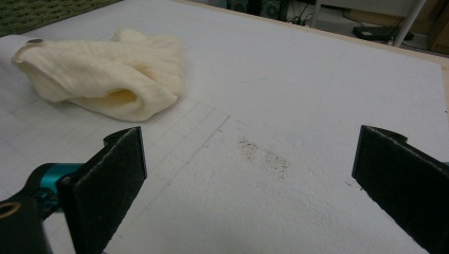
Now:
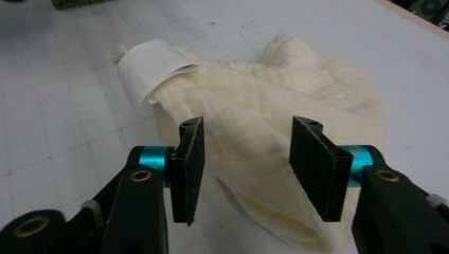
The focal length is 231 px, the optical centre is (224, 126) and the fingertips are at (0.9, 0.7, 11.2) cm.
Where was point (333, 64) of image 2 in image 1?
[153, 36]
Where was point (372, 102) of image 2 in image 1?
[171, 44]
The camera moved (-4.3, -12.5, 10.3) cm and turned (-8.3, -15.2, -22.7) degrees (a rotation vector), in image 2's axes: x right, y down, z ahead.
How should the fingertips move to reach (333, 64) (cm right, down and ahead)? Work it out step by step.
In image 1: (153, 36)
Lens distortion: small
Corrected for the turn = (153, 36) rotated by (8.3, 15.2, 22.7) degrees = (260, -11)
Disparity in y = -11 − 64 = -75 px
Pixels from centre = -11 − 126 = -137 px
Depth = (focal length × move down − pixels from centre × move ahead) ÷ disparity = (231 × (-12.5) − (-137) × 10.3) ÷ (-75) = (-2887.5 − (-1411.1)) ÷ (-75) = -1476.4 ÷ (-75) = 19.7 cm
Right of the camera = (x − centre x) × depth ÷ focal length = (333 − 224) × 19.7 ÷ 231 = 9.3 cm
Down from the camera = (y − centre y) × depth ÷ focal length = (64 − 126) × 19.7 ÷ 231 = -5.3 cm
From the fingertips = (right, down, depth) − fingertips = (9.3, -5.3, 19.7) − (0.9, 0.7, 11.2) = (8.4, -6.0, 8.5) cm
Between the fingers? no
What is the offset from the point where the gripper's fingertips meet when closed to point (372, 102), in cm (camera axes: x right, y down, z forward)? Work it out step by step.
In image 1: (171, 44)
Lens distortion: small
Corrected for the turn = (171, 44) rotated by (8.3, 15.2, 22.7) degrees = (275, 2)
Disparity in y = 2 − 102 = -100 px
Pixels from centre = 2 − 126 = -124 px
Depth = (focal length × move down − pixels from centre × move ahead) ÷ disparity = (231 × (-12.5) − (-124) × 10.3) ÷ (-100) = (-2887.5 − (-1277.2)) ÷ (-100) = -1610.3 ÷ (-100) = 16.1 cm
Right of the camera = (x − centre x) × depth ÷ focal length = (372 − 224) × 16.1 ÷ 231 = 10.3 cm
Down from the camera = (y − centre y) × depth ÷ focal length = (102 − 126) × 16.1 ÷ 231 = -1.7 cm
From the fingertips = (right, down, depth) − fingertips = (10.3, -1.7, 16.1) − (0.9, 0.7, 11.2) = (9.4, -2.4, 4.9) cm
Between the fingers? no
